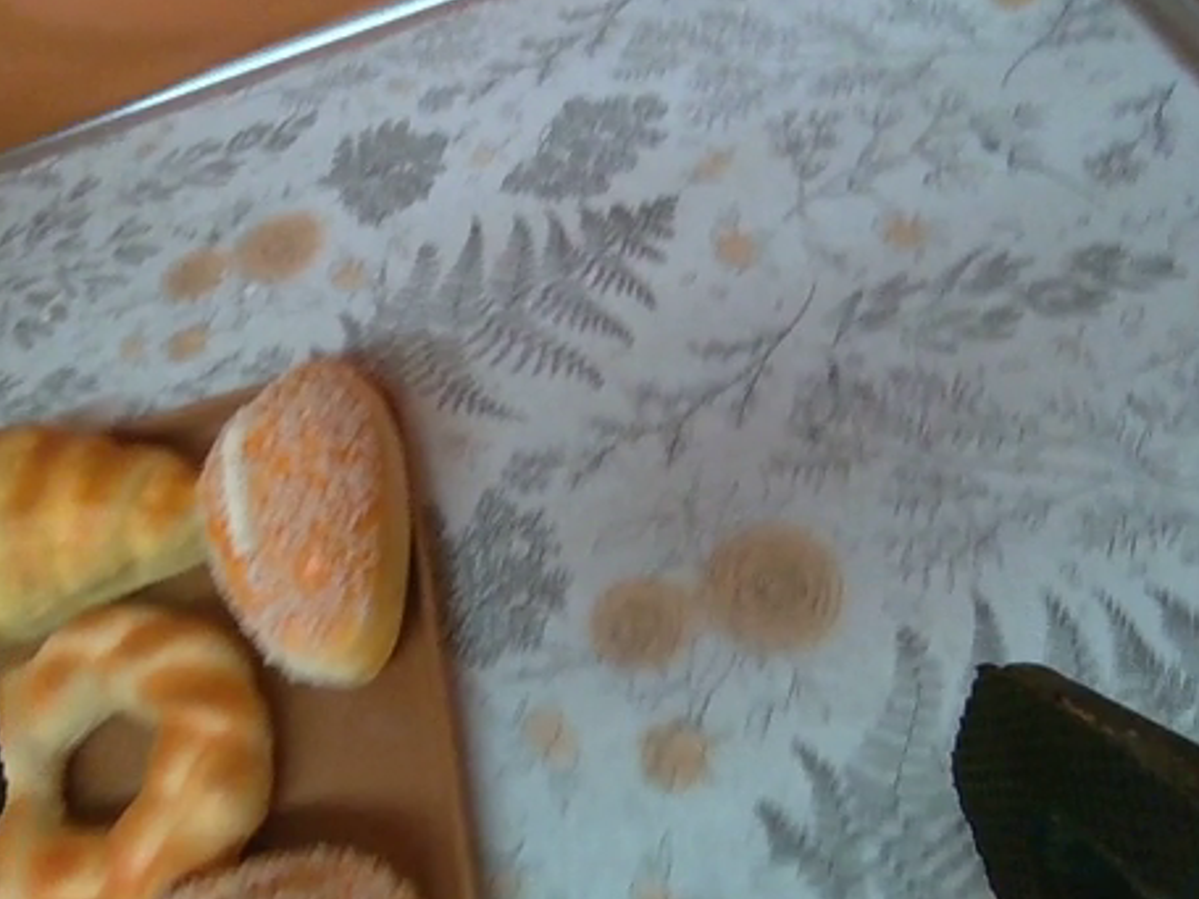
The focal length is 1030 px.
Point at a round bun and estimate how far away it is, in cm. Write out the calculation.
Location: (303, 479)
Edges: (287, 374), (331, 684)
Apparent size = √((331 - 287)² + (684 - 374)²) = 313 px
Real size ≈ 9.7 cm
Depth = focal length × real size / apparent size = 1030 × 9.7 / 313 = 31.9 cm
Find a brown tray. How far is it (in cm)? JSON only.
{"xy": [366, 755], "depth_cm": 30.3}
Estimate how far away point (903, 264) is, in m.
0.349
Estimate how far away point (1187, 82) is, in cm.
35.7
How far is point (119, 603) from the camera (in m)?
0.353
